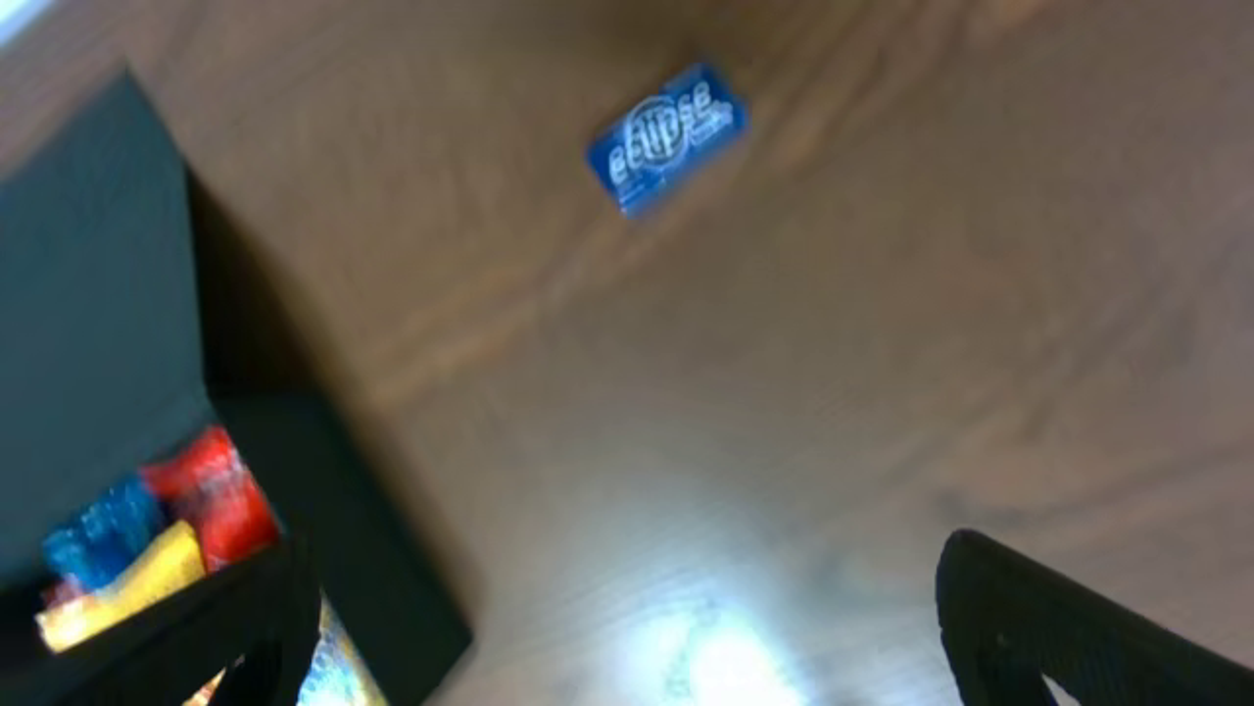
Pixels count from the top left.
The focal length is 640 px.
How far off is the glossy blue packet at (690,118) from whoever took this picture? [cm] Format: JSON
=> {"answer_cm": 30.9}
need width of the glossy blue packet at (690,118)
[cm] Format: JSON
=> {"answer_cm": 4.1}
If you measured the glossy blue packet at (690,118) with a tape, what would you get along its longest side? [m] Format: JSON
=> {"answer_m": 0.075}
